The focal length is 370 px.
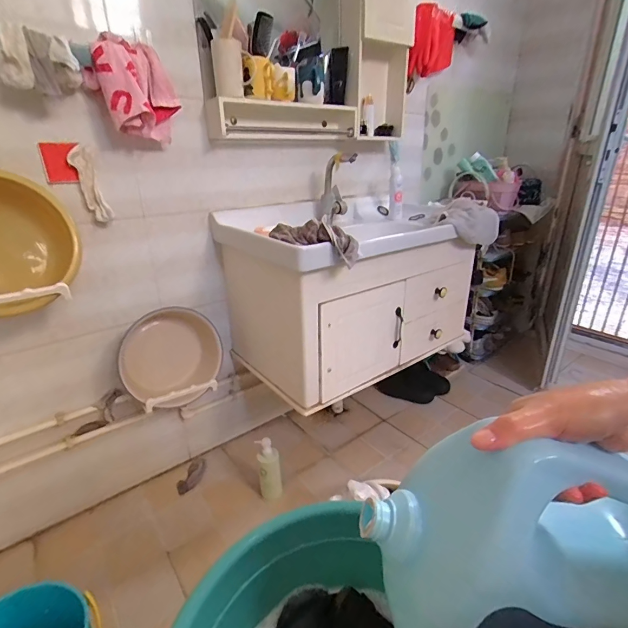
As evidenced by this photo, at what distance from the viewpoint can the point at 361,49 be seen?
1.195 m

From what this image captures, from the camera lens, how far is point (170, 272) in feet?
3.671

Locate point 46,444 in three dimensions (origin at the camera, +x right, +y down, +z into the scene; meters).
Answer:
(-0.771, 0.375, 1.080)

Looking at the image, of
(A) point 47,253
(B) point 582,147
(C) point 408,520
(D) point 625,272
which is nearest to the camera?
(C) point 408,520

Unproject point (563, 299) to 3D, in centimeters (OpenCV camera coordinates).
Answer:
(152.4, -9.1, 229.1)

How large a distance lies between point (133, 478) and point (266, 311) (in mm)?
771

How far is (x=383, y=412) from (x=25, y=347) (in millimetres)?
1280

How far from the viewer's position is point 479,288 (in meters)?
1.892

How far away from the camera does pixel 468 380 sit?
1.900 meters

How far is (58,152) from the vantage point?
0.879 m

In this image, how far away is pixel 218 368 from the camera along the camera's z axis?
115.6 centimetres

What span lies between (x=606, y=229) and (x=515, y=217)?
67.6 cm

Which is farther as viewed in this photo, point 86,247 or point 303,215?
point 303,215

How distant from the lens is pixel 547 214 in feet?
6.284

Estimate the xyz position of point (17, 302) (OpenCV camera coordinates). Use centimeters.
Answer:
(-61.3, -2.4, 77.5)

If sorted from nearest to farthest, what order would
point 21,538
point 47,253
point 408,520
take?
1. point 408,520
2. point 47,253
3. point 21,538

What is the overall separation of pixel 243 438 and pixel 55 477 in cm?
60.1

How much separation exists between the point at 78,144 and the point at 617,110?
1640 millimetres

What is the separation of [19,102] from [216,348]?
2.458 feet

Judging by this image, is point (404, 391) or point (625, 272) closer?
point (404, 391)

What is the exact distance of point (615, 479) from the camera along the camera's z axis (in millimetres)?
267

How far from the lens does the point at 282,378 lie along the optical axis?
3.591 ft
